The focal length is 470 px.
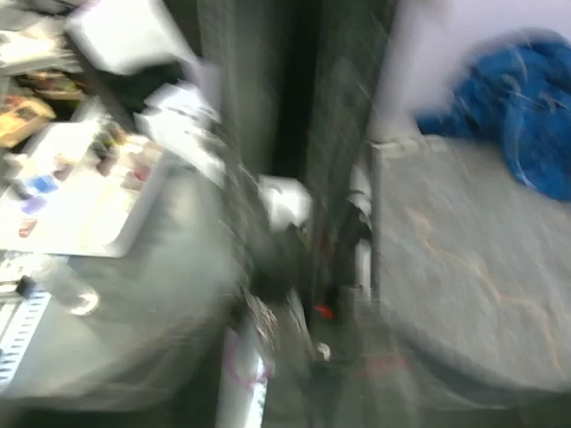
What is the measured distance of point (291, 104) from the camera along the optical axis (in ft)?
0.561

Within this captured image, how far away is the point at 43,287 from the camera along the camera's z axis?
1.976 feet

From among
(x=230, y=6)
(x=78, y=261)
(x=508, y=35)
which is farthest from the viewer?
(x=78, y=261)

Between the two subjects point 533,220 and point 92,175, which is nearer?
point 533,220

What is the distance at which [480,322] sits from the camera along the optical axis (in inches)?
19.76

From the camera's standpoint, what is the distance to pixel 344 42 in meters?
0.149

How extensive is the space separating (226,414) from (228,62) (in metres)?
0.449

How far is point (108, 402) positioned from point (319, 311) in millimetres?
100

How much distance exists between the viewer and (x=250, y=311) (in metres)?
0.151

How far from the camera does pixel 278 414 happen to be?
49.3 centimetres

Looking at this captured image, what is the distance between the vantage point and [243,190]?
157mm

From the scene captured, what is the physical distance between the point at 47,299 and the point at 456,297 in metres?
0.568

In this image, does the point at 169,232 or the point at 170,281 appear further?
the point at 169,232

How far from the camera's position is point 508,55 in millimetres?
598

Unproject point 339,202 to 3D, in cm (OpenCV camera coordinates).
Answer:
(1.8, -0.4, 15.8)

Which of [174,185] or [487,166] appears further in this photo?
[174,185]

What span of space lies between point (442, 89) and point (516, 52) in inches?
4.77

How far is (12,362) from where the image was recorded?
628 mm

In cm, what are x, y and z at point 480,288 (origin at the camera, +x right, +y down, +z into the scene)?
(22.4, 8.6, 52.7)

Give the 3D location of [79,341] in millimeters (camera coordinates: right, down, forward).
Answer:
(-275, 171, 623)

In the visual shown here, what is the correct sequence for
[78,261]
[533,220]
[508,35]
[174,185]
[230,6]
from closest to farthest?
[230,6] → [533,220] → [508,35] → [78,261] → [174,185]

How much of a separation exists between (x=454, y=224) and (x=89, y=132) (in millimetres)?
637

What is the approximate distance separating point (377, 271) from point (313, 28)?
0.450 m
